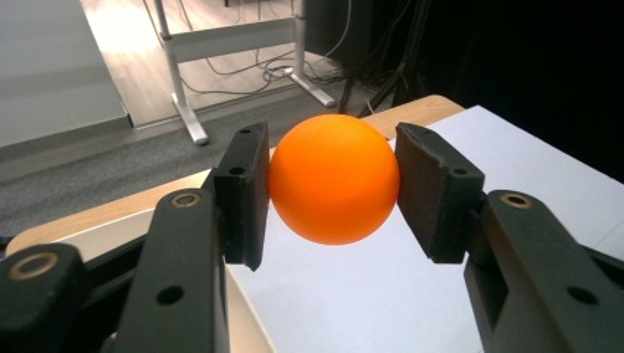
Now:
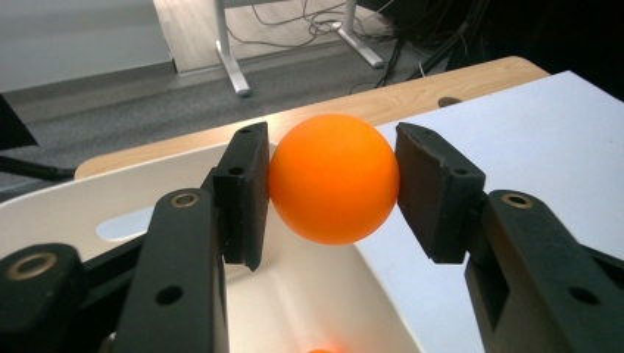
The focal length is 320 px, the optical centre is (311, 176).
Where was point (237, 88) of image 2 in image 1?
[195, 138]
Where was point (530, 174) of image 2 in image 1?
hidden
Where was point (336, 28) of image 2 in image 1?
[288, 73]
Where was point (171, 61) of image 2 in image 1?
[126, 116]
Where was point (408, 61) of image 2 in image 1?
[358, 98]
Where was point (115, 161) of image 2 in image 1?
[51, 230]
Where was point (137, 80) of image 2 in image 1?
[91, 137]
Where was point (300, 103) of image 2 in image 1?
hidden
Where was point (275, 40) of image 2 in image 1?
[231, 88]
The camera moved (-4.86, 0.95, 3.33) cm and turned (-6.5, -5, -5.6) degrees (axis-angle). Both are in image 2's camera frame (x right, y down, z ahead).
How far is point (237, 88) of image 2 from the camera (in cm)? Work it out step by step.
Same point in image 1: (195, 138)
Lens distortion: small
With the camera's turn undone = (195, 138) rotated by (6.5, 5, 5.6) degrees = (229, 92)
Disparity in x = 229 − 237 = -8 px, too small to triangulate
Depth by eye ≈ 156.6 cm
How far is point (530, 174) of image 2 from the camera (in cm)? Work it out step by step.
Same point in image 1: hidden, so can't triangulate
Depth by eye ≈ 40.4 cm
